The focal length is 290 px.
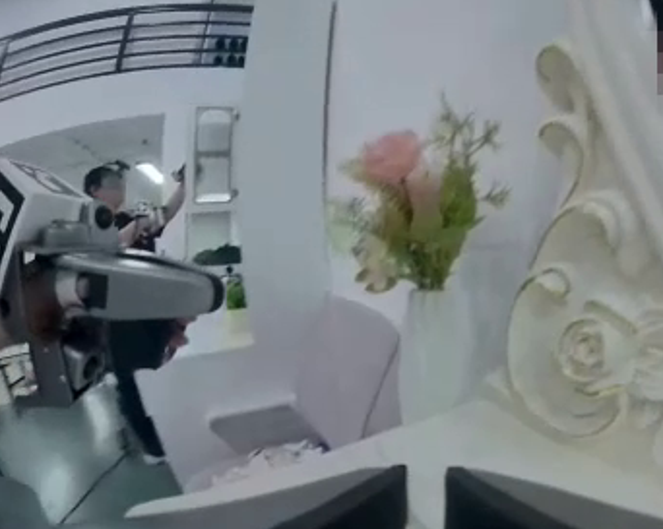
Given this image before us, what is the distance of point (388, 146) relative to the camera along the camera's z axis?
20.1cm

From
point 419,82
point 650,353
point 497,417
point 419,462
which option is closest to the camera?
point 650,353

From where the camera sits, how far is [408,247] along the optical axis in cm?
26.1

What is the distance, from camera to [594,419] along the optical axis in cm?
13.1

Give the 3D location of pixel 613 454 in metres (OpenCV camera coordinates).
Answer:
(0.193, 0.132, 0.114)

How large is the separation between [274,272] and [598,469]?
85.2 centimetres

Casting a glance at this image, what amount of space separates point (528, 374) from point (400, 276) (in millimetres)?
159

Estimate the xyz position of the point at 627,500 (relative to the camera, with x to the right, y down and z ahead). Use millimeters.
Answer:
(185, 154, 85)

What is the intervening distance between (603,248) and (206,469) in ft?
3.594

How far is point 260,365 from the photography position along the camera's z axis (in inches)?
34.18

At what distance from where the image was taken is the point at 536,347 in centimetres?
19.1

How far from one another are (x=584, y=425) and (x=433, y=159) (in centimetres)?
23.0

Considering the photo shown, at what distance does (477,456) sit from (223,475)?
83.3 cm

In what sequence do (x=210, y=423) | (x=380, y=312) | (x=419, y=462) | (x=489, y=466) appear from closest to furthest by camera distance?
(x=489, y=466)
(x=419, y=462)
(x=380, y=312)
(x=210, y=423)

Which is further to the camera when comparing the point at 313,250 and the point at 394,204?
the point at 313,250

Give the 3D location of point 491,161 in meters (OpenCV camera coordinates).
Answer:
(0.167, -0.122, 0.290)

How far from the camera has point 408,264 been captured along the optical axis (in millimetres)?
282

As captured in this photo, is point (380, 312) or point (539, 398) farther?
point (380, 312)

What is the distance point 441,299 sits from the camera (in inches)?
10.69

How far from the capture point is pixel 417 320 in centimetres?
27.5

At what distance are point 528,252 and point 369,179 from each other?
0.548 feet

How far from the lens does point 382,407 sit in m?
0.452

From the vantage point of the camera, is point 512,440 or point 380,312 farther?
point 380,312
